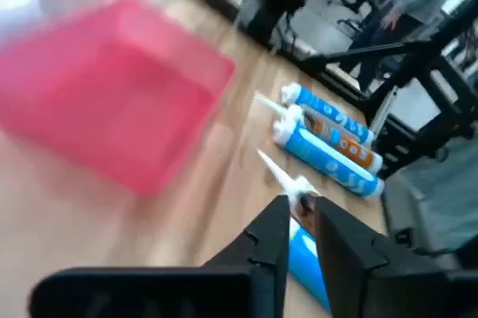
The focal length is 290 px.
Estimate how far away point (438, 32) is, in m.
0.66
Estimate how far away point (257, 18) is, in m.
0.68
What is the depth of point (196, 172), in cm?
37.5
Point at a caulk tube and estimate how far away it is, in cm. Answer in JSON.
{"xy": [297, 95], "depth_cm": 57.3}
